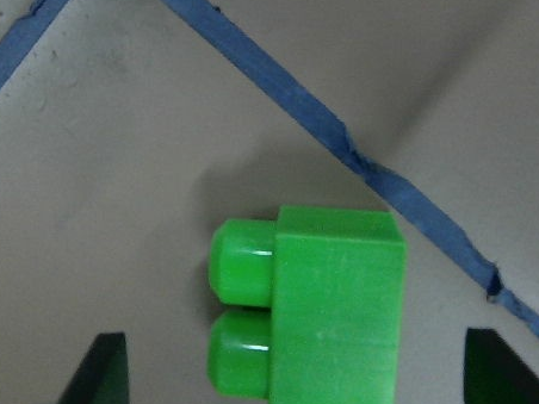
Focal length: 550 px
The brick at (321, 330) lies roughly 0.9 cm from the fingertips.
